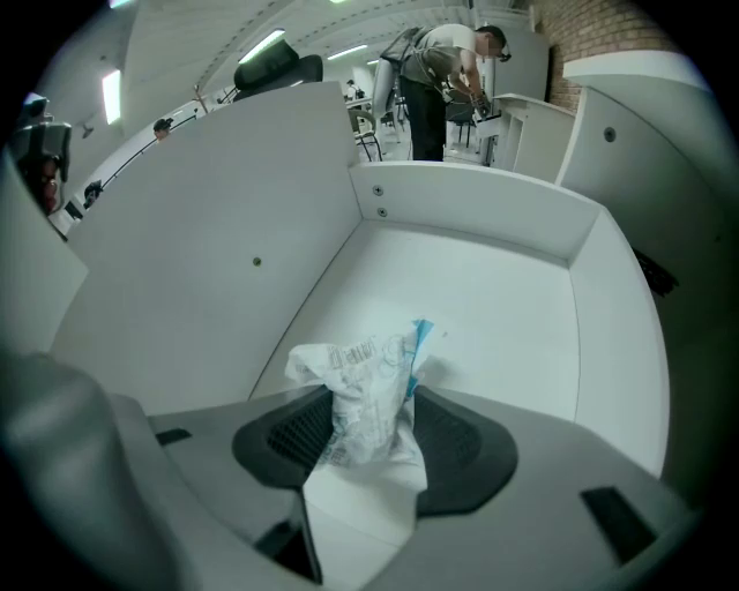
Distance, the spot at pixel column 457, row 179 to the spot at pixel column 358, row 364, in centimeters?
21.3 cm

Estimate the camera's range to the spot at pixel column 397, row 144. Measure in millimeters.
1775 mm

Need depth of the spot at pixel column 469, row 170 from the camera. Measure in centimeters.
15.0 cm

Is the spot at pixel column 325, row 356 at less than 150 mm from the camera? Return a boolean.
true

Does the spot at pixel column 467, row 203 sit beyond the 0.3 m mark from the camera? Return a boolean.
false

